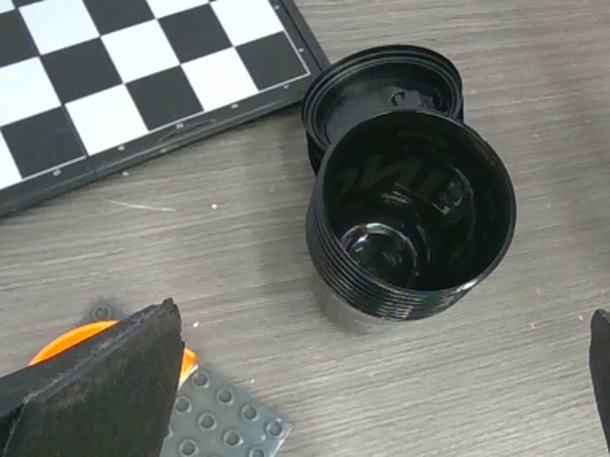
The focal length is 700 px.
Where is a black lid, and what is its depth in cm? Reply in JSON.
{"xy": [388, 78], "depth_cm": 41.7}
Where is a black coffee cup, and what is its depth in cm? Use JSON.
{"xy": [412, 198], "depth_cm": 37.0}
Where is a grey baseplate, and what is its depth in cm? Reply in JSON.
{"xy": [227, 432], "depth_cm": 37.2}
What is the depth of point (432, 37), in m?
0.50
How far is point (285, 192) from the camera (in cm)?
43.4
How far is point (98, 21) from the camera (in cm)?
42.2
